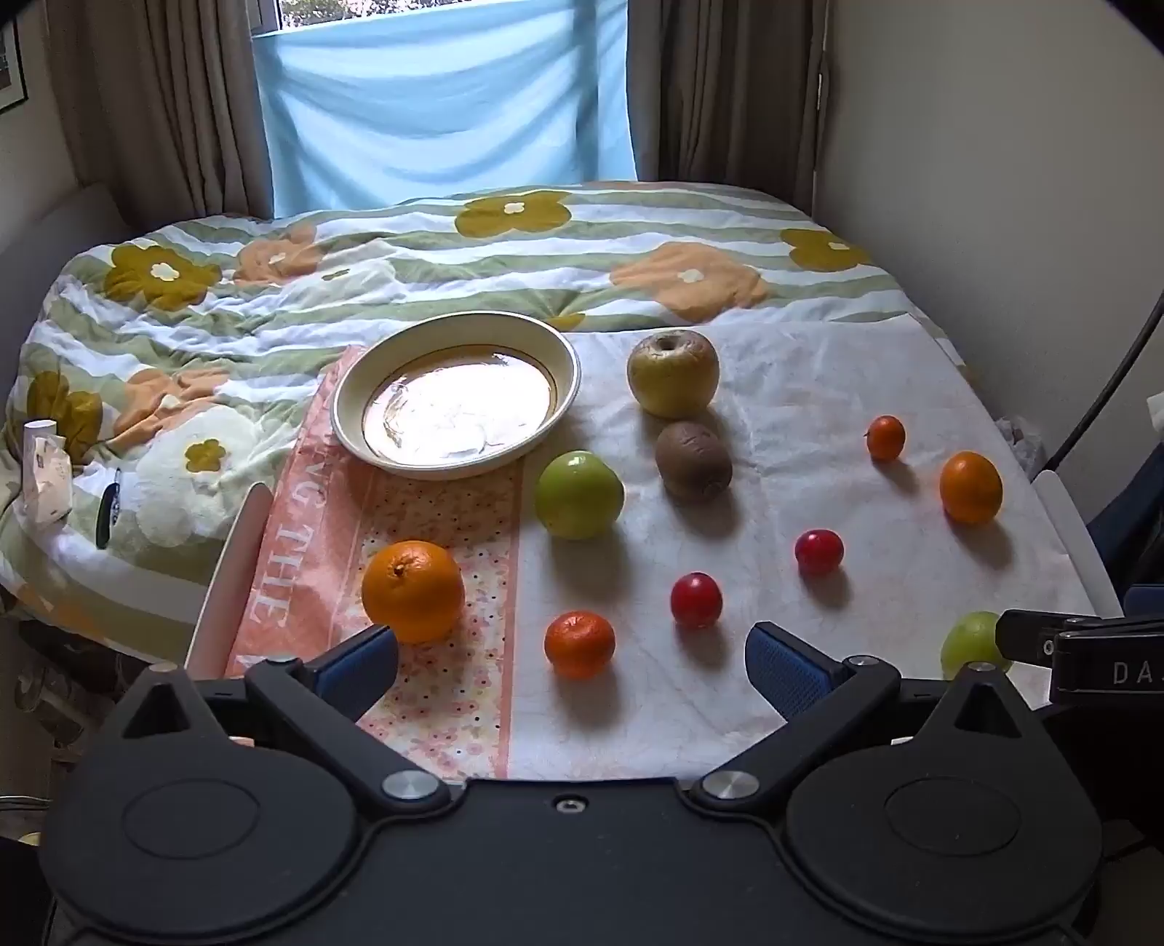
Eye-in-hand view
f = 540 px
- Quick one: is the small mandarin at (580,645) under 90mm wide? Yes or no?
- yes
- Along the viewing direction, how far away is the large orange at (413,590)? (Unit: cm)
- around 28.9cm
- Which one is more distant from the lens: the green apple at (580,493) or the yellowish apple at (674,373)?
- the yellowish apple
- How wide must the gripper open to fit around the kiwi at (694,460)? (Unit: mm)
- around 50mm
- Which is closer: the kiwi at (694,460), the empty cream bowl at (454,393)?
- the kiwi
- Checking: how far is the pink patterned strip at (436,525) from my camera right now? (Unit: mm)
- around 372mm
